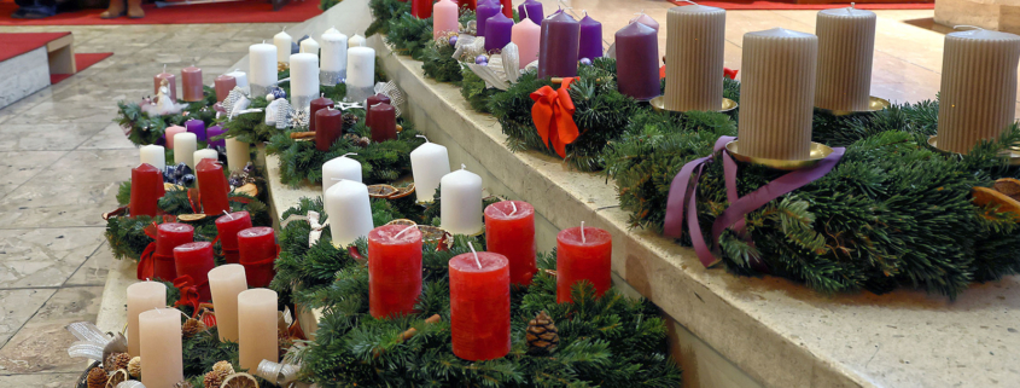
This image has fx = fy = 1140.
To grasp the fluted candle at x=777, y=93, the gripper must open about 0.06 metres.
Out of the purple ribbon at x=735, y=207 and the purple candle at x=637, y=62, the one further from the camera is the purple candle.
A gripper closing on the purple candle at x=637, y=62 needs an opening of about 0.05 metres.
